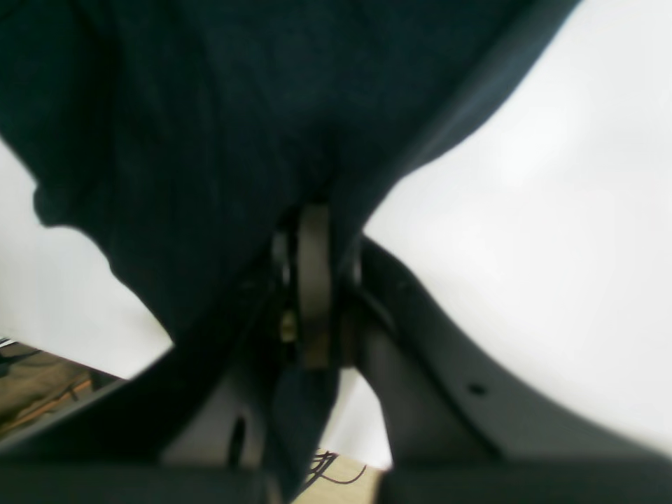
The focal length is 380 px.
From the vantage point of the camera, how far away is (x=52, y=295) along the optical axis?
0.273 m

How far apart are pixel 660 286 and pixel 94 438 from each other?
0.550 feet

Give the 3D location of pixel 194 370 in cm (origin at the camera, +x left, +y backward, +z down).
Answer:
(2.3, -6.2, 1.9)

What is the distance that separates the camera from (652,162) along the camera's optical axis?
0.423ft

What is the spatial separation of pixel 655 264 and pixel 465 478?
0.136 m

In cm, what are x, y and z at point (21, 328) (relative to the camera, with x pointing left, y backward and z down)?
(25.4, -30.2, 6.2)

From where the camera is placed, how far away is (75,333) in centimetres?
27.0

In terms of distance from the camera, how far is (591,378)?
0.488 ft

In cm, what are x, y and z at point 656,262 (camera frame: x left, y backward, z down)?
(-11.0, -13.3, 0.3)

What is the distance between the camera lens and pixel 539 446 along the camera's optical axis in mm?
48

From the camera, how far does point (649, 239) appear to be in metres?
0.133

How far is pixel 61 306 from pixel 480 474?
12.37 inches

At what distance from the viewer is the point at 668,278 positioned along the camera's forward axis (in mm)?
133

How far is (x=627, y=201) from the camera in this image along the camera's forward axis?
0.439 feet

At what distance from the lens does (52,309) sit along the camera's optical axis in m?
0.276
